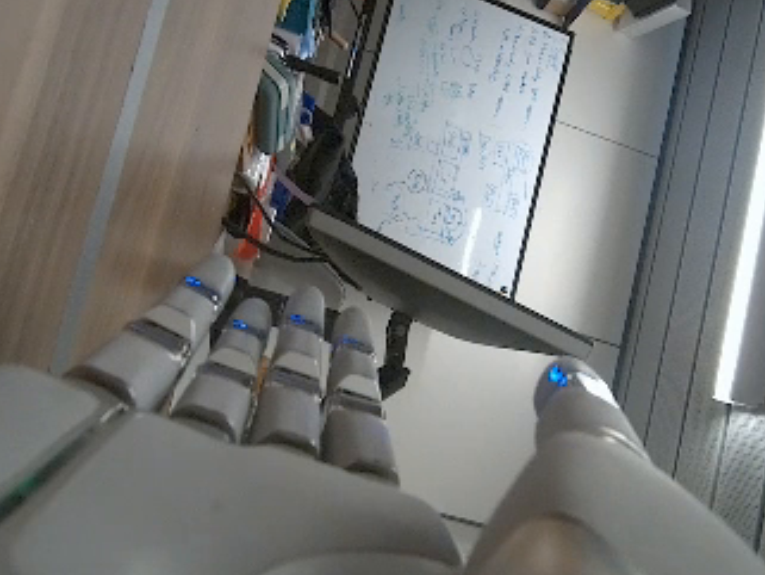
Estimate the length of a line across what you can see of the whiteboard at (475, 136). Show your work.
True size ~ 75.5 cm
Edge pixels: (366, 111), (545, 153)
Size in pixels = sqrt((545 - 366)**2 + (153 - 111)**2) = 184 px
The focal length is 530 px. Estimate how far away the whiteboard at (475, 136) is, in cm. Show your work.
Distance = focal length * true size / size in pixels = 530 * 75.5 / 184 = 217.5 cm
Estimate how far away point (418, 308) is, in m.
0.678
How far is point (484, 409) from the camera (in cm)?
236.3
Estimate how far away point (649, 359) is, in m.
2.231
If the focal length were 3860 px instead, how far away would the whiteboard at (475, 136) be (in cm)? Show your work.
Distance = focal length * true size / size in pixels = 3860 * 75.5 / 184 = 1583.9 cm
